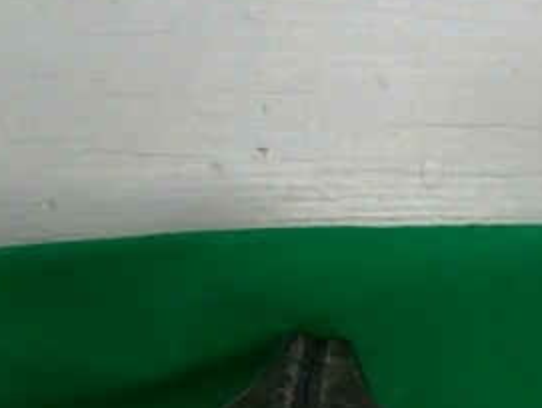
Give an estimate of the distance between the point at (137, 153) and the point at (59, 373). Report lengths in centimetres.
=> Around 4.3 cm
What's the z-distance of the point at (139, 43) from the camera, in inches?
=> Around 6.1 in
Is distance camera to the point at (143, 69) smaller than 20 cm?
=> Yes
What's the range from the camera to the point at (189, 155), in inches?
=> Around 6.1 in
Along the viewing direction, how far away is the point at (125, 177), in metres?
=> Around 0.153 m
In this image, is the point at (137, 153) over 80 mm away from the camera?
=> Yes
